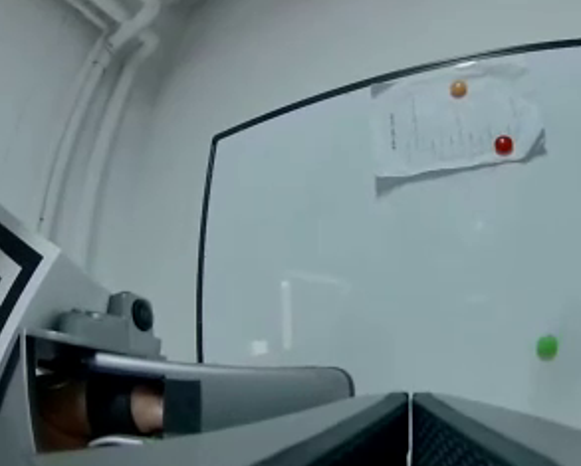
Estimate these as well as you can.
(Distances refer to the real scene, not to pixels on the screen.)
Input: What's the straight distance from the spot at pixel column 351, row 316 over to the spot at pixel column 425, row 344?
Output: 12.9 centimetres.
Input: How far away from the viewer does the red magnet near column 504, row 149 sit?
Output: 37.7 centimetres.
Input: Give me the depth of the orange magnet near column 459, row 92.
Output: 44.9 centimetres.
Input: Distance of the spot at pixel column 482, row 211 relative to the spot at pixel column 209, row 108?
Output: 134.8 centimetres.
